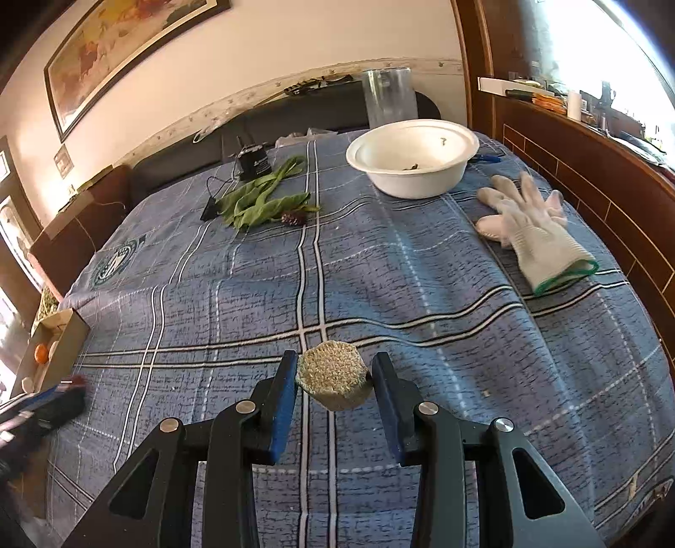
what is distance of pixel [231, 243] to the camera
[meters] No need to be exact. 0.27m
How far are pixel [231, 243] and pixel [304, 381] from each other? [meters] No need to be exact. 0.21m
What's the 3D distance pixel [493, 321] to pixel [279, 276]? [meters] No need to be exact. 0.16m
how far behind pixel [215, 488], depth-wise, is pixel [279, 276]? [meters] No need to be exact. 0.17m
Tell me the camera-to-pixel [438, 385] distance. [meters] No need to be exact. 0.12m
